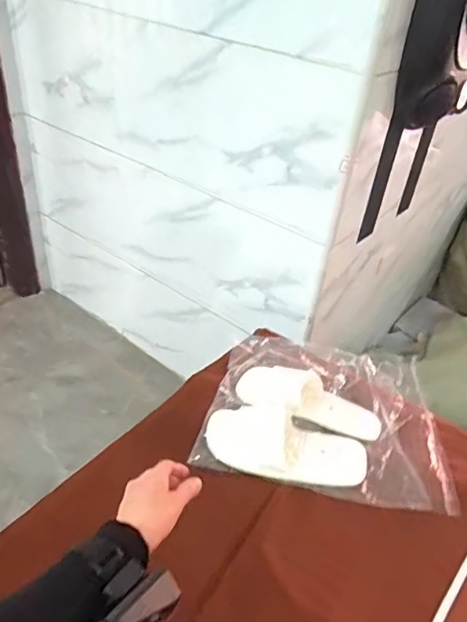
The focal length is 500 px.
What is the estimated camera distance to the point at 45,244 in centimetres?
213.4

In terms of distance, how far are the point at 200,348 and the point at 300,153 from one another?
833mm

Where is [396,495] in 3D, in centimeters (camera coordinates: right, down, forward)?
(22.9, 25.8, 69.7)

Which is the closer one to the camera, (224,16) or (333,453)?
(333,453)

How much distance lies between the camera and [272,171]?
4.280 feet

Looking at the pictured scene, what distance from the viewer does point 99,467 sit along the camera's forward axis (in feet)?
2.393

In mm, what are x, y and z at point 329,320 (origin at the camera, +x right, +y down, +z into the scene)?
(284, 29, 1475)

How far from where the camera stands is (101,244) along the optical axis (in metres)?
2.039

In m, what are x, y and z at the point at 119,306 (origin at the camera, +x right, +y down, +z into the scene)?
(-0.464, -0.018, 2.027)

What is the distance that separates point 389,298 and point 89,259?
1.232 meters

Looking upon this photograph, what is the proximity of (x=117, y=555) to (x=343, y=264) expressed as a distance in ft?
3.610

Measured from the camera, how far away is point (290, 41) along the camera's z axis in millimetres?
1087

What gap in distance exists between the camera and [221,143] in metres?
1.395

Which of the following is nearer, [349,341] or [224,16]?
[224,16]

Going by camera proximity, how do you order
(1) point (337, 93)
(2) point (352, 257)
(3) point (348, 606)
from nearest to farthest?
(3) point (348, 606), (1) point (337, 93), (2) point (352, 257)

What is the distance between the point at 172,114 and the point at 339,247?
1.980 ft

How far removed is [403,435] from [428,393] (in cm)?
93.8

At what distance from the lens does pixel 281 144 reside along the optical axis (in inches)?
48.97

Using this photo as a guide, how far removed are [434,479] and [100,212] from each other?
1.622 m

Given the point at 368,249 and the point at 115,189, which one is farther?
the point at 115,189

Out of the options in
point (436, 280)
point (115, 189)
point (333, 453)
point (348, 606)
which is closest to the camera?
point (348, 606)

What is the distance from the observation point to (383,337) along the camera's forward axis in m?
2.066

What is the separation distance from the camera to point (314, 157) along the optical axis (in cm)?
119.7
